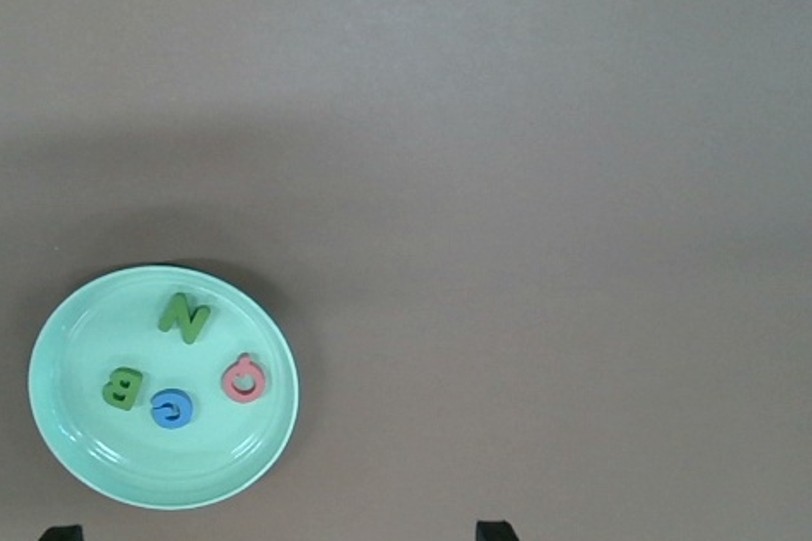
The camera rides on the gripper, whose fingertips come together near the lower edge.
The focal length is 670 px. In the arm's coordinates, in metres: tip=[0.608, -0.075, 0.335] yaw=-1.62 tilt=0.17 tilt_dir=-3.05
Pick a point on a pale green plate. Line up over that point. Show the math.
Pale green plate: pixel (64, 392)
Going straight down, the gripper lands at: (293, 245)
Error right in the picture ≈ -0.177 m
Error up in the picture ≈ -0.110 m
Picture right, in the arm's axes = (cos(yaw), sin(yaw)) = (cos(-1.62), sin(-1.62)) = (-0.049, -0.999)
Picture up, in the arm's axes = (-sin(yaw), cos(yaw)) = (0.999, -0.049)
Move = error right × picture right + error up × picture up = -0.177 × (-0.049, -0.999) + (-0.110) × (0.999, -0.049) = (-0.101, 0.182) m
Target = tip + move = (0.608, -0.075) + (-0.101, 0.182) = (0.507, 0.107) m
Distance to move = √((-0.101)² + 0.182²) = 0.208 m
Lined up before moving (within 0.02 m)? 0.208 ≥ 0.02, so no
